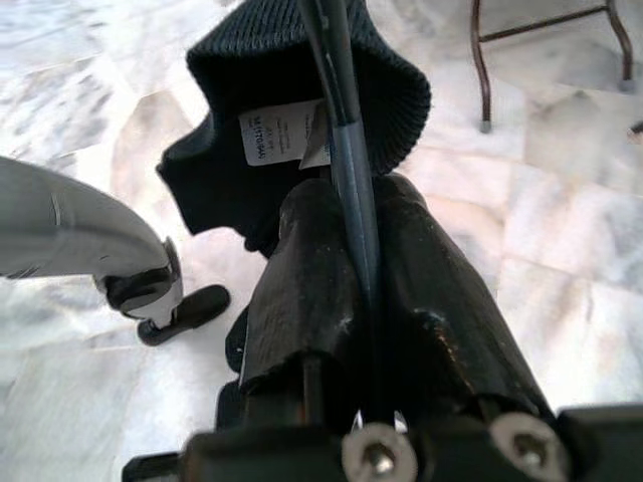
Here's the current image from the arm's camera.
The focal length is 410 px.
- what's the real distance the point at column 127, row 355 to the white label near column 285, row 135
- It's about 30.1 inches.
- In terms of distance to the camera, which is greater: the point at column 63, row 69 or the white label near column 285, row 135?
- the point at column 63, row 69
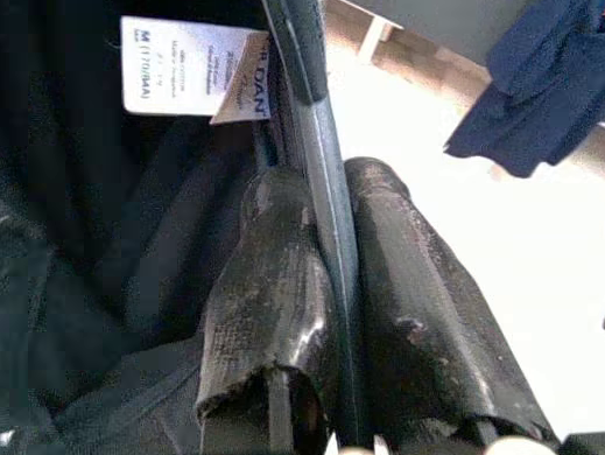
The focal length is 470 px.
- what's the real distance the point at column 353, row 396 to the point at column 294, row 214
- It's about 1.0 inches.
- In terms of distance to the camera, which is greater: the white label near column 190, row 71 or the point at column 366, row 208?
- the white label near column 190, row 71
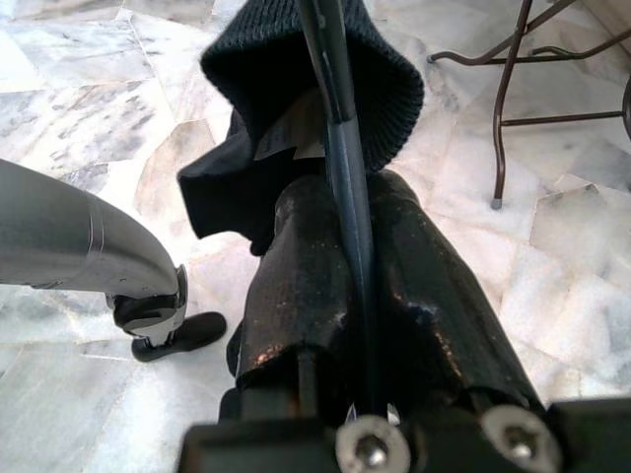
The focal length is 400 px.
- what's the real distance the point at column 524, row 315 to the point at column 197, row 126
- It's about 34.3 inches.
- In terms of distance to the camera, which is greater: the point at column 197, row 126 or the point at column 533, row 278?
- the point at column 197, row 126
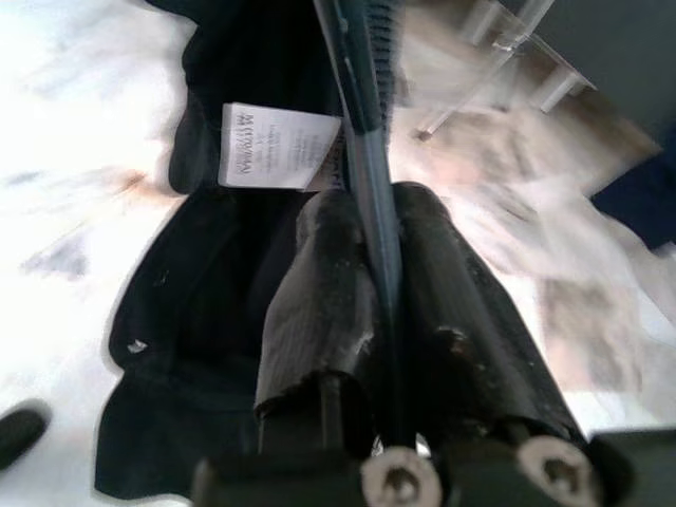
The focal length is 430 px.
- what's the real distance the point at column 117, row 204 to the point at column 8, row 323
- It's about 11.6 inches.
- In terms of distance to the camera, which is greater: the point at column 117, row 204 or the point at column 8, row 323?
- the point at column 117, row 204
